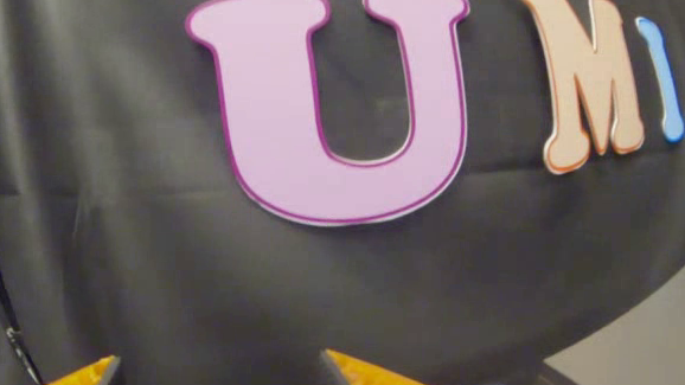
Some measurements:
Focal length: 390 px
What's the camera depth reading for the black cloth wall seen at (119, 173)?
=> Estimated at 34.3 cm.
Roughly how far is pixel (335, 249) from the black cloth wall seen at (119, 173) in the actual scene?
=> About 24.5 cm.
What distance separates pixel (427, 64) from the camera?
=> Its depth is about 39.3 cm.
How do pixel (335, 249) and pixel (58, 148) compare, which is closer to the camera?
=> The closer one is pixel (58, 148).
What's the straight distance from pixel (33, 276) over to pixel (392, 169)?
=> 37.7 cm or so.
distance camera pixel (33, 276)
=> It's roughly 25.9 cm from the lens.
